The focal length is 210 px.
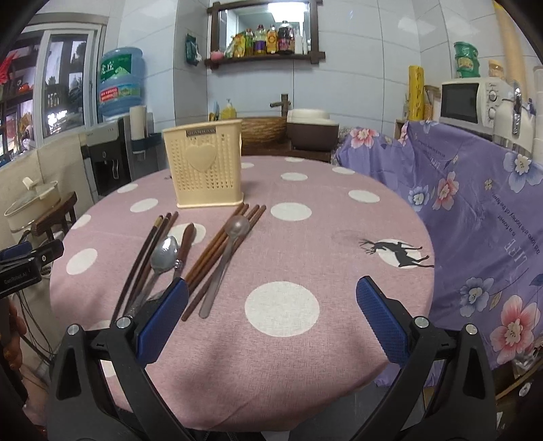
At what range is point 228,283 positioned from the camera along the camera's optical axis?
21.5cm

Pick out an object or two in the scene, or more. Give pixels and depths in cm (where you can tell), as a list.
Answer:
- microwave [475, 102]
- long-handled spoon [234, 234]: 27.7 cm
- cream perforated utensil holder [207, 166]: 34.5 cm
- purple floral cloth [475, 210]
- steel spoon [165, 253]: 23.4 cm
- wooden-handled spoon [187, 237]: 27.5 cm

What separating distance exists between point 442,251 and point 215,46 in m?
1.681

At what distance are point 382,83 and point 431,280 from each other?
4.402ft

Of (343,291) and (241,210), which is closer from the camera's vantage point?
(343,291)

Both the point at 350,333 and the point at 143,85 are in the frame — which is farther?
the point at 143,85

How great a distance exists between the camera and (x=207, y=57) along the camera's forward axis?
106.1 cm

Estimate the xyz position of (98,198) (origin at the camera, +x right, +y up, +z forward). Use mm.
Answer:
(-1036, 123, 918)

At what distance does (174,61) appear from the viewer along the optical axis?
785 millimetres

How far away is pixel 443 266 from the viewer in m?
0.519

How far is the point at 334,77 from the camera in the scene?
1045 millimetres

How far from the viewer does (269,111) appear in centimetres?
122.2

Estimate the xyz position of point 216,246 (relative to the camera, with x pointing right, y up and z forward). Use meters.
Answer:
(-0.073, -0.037, 0.266)

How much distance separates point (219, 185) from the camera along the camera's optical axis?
1.204 feet

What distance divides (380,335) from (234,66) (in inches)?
59.10

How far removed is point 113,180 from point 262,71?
1108mm

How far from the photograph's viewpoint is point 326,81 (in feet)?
3.503
